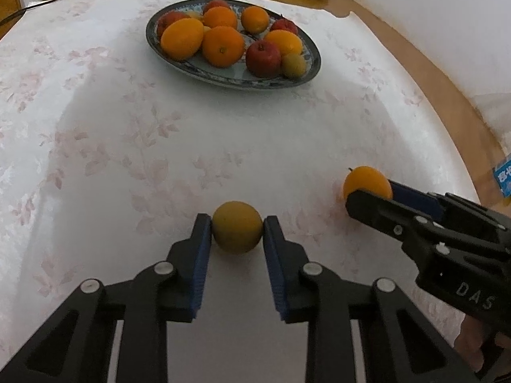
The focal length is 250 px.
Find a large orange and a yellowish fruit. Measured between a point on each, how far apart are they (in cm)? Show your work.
Large orange: at (223, 43), depth ≈ 17.6 cm
Yellowish fruit: at (236, 224), depth ≈ 11.2 cm
Difference across the image ≈ 12.1 cm
Depth difference = 17.6 − 11.2 = 6.4 cm
Straight-line distance = √(difference across the image² + depth difference²) = √(12.1² + 6.4²) = 13.7 cm
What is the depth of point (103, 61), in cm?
18.8
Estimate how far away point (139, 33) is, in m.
0.220
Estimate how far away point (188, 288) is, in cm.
7.3
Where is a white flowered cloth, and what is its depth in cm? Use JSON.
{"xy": [79, 155], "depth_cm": 13.7}
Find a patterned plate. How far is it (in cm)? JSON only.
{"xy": [239, 77], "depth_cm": 19.8}
